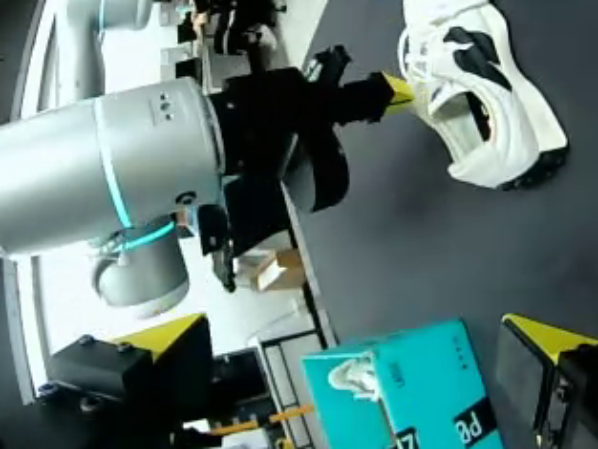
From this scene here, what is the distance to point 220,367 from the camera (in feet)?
8.905

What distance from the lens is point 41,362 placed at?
254.7 centimetres

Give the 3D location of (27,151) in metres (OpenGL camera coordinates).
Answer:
(-0.178, 0.039, -0.216)

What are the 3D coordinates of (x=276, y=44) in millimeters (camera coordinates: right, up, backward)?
(-253, 1694, -3579)

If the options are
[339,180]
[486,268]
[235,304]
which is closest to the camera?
[339,180]

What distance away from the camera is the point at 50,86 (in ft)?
11.623

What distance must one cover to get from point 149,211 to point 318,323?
3.344 m

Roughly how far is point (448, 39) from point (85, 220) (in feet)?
1.249

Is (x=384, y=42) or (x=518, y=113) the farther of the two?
(x=384, y=42)

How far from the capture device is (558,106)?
328 mm

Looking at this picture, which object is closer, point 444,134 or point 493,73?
point 493,73

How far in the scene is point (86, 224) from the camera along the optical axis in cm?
25.1

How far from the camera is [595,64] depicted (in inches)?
10.78

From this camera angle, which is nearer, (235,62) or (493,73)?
(493,73)

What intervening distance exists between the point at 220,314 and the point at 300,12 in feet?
8.403

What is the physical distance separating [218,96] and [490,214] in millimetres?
354

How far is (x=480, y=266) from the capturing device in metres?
0.494

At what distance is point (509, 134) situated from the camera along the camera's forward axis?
332mm

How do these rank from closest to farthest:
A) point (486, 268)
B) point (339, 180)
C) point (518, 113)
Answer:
point (339, 180)
point (518, 113)
point (486, 268)

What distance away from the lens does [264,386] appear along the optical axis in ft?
8.737

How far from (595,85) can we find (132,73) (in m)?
4.299

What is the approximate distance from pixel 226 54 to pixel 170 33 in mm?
909

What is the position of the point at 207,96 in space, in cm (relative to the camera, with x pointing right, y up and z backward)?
(-7.0, 9.3, -28.5)
